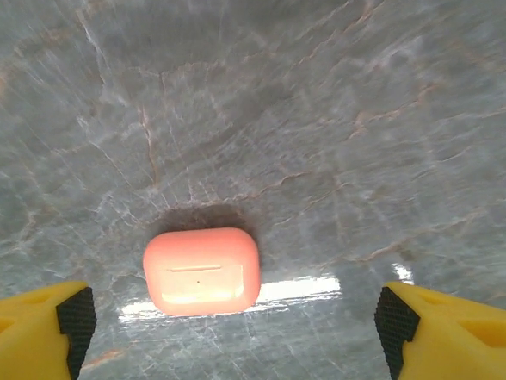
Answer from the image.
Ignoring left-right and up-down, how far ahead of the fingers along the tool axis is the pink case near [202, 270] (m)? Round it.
0.06 metres
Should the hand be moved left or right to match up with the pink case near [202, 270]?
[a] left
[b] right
[a] left
